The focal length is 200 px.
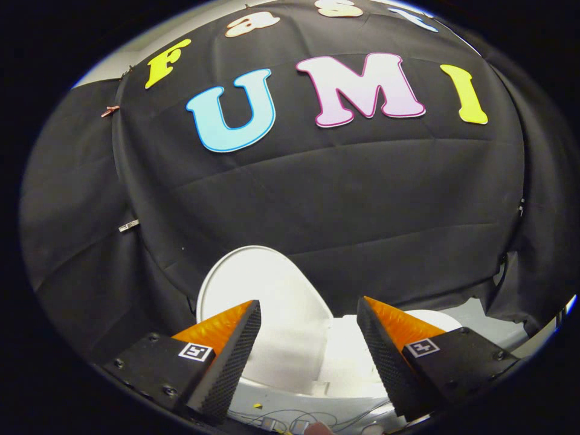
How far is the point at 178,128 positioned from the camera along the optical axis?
0.59 metres

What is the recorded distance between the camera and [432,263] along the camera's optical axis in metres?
0.65

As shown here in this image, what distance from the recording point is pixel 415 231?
1.992 ft

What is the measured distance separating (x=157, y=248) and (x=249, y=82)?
893 mm

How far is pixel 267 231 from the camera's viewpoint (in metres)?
0.71

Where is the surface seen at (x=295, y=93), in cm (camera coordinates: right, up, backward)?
(0.6, 43.3, -48.9)

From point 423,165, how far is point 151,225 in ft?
3.70

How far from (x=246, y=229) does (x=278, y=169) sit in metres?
0.28

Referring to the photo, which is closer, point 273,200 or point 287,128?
point 287,128

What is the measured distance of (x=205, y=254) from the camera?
0.83m

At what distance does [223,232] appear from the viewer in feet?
2.47

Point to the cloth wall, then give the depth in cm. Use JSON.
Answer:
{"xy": [340, 199], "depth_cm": 61.5}

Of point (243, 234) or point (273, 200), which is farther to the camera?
point (243, 234)

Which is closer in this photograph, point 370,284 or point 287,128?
point 287,128

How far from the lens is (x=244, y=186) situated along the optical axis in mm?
654

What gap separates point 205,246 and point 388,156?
812 millimetres

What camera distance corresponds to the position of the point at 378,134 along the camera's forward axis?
0.50 meters

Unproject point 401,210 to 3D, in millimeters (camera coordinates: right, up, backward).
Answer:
(369, 30, -586)
